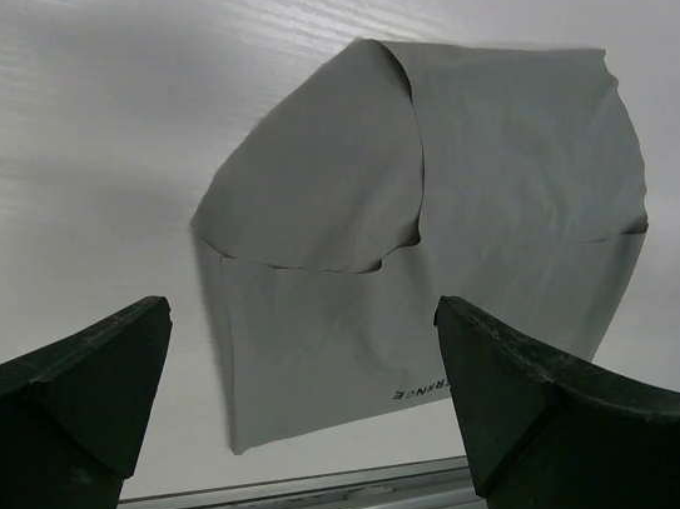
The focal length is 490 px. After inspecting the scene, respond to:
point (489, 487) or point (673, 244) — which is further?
point (673, 244)

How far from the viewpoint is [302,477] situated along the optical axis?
0.32 metres

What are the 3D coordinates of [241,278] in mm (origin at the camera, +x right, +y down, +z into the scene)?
(-48, 12, 238)

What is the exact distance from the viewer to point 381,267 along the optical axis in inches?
10.69

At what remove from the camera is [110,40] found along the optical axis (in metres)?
0.17

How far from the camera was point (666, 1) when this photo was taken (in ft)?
0.91

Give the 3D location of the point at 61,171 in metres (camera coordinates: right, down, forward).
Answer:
(-0.109, -0.032, 0.186)

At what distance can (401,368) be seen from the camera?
0.31 meters

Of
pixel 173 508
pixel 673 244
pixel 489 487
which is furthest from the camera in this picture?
pixel 673 244

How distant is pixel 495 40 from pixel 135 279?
0.21 metres

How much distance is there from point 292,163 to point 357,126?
36 millimetres

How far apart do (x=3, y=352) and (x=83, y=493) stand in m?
0.15

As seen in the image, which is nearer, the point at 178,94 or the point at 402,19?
the point at 178,94

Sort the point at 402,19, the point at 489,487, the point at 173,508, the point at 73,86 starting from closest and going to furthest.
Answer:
the point at 489,487
the point at 73,86
the point at 402,19
the point at 173,508

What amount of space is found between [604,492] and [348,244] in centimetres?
19.7

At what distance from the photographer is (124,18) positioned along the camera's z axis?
0.17 metres

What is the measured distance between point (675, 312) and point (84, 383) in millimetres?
471

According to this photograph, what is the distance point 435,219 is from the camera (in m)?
0.27

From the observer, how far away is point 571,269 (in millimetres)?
342

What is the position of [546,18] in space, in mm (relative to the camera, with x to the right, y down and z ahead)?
(105, -120, 249)

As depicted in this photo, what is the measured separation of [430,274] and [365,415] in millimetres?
103

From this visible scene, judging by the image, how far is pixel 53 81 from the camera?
17.3cm

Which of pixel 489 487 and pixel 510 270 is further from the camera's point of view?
pixel 510 270
